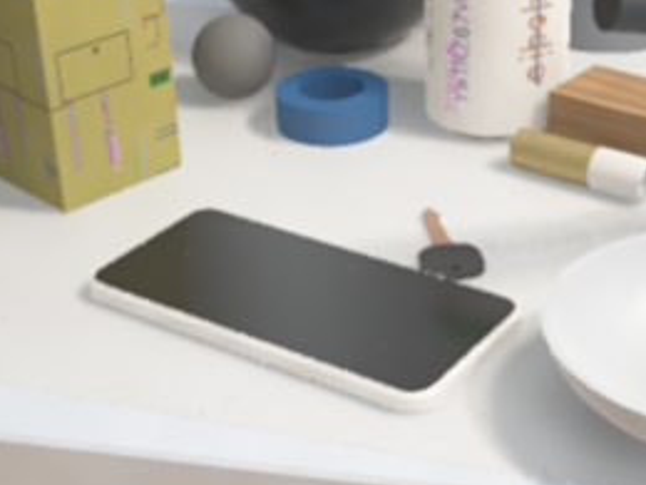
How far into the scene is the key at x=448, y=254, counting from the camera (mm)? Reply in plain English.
The depth is 576mm.
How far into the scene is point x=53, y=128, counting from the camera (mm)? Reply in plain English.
The depth is 609mm.
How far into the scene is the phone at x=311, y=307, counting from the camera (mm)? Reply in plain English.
The depth is 535mm.
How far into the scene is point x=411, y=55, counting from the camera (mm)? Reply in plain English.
The depth is 777mm.
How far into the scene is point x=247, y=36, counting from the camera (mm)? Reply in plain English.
The depth is 709mm.
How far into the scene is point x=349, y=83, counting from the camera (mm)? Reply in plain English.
The depth is 706mm.
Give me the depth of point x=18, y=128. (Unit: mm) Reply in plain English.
Roughly 631mm from the viewpoint.
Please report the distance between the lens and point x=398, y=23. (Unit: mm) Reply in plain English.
756mm, roughly.
